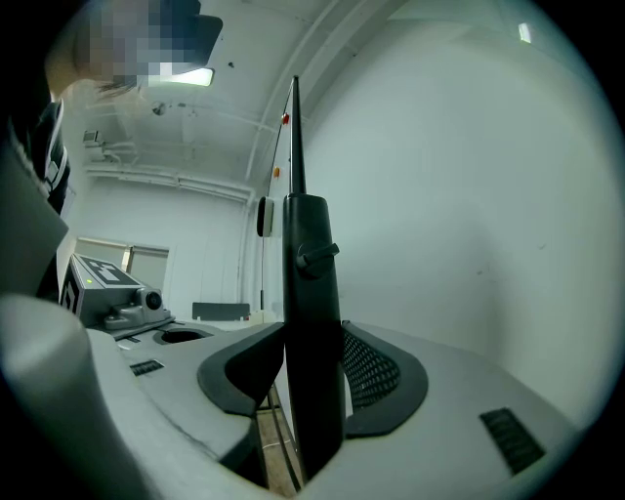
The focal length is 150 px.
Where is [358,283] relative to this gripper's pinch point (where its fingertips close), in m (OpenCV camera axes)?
(0.224, 0.114, 0.570)

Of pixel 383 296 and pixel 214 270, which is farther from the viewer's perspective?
pixel 214 270

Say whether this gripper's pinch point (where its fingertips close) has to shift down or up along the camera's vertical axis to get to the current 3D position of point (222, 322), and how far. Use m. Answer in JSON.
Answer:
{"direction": "down", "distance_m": 0.842}

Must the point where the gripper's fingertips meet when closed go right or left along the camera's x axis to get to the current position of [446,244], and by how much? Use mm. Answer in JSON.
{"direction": "right", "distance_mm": 446}

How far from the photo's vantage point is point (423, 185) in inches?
18.45

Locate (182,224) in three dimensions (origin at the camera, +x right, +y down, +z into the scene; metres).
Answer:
(-1.839, -0.345, 1.658)

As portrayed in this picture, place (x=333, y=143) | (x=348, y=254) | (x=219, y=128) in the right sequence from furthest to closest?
(x=219, y=128) > (x=333, y=143) > (x=348, y=254)

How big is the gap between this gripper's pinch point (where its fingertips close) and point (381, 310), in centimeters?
56.7

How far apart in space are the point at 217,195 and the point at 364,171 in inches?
87.18

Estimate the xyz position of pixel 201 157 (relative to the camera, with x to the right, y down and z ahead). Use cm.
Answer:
(-180.5, -147.3, 182.8)

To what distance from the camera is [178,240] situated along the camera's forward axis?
5.198ft

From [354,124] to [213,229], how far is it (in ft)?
6.946

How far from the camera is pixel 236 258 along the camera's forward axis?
1.973m

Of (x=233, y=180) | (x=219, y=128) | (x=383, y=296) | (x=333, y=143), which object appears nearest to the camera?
(x=383, y=296)

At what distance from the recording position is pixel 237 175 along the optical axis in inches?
83.75

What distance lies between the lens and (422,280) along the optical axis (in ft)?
1.448

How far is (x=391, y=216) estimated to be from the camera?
0.582 meters

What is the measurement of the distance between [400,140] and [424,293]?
683 mm

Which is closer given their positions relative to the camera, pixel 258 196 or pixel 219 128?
pixel 219 128

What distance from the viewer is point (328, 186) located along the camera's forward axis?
1011mm

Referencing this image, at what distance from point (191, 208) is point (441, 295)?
270.6 cm

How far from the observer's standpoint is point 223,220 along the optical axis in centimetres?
200.1

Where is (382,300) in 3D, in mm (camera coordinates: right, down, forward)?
(284, 213, 559)

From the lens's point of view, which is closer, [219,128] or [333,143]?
[333,143]

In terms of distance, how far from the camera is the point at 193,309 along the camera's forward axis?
4.666ft

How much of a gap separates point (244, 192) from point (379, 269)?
2.226 metres

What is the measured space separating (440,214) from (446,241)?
0.099m
